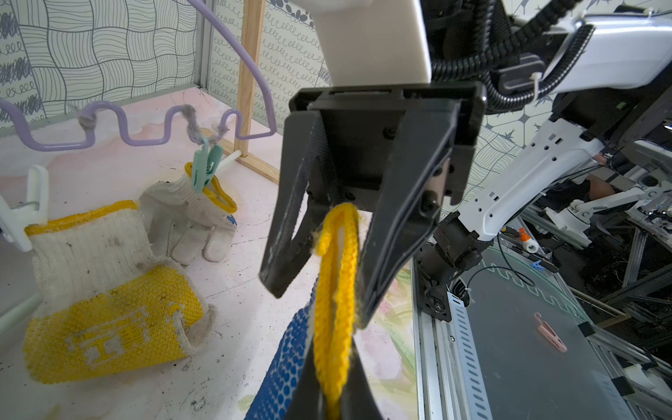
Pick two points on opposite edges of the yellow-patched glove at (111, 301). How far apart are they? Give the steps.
Physical span ≈ 14.0 cm
Edge pixels: (89, 211), (129, 370)
Span in pixels = sqrt((129 - 89)^2 + (370 - 211)^2) = 164 px
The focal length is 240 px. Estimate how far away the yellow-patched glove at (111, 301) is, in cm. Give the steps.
Depth = focal length * physical span / span in pixels = 240 * 14.0 / 164 = 20.5 cm
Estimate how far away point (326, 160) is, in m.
0.133
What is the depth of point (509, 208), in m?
0.379
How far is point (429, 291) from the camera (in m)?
0.469
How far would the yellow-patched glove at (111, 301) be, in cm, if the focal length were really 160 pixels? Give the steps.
Depth = focal length * physical span / span in pixels = 160 * 14.0 / 164 = 13.7 cm
